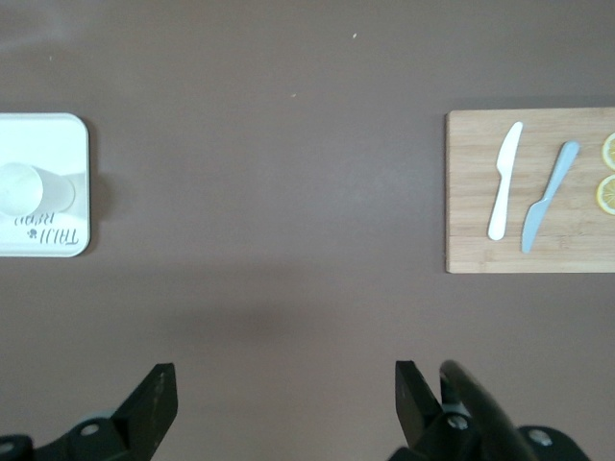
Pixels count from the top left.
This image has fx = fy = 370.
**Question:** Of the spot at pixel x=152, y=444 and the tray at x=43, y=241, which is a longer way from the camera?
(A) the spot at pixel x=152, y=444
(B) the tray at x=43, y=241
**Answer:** B

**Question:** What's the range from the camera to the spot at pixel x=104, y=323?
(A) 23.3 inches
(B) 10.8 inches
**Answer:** A

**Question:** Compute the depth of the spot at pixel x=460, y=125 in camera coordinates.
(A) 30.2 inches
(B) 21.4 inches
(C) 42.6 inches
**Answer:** B

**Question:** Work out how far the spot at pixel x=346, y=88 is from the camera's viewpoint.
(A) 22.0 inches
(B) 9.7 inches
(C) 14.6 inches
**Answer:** A

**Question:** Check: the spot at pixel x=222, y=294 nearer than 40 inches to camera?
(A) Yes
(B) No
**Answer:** A

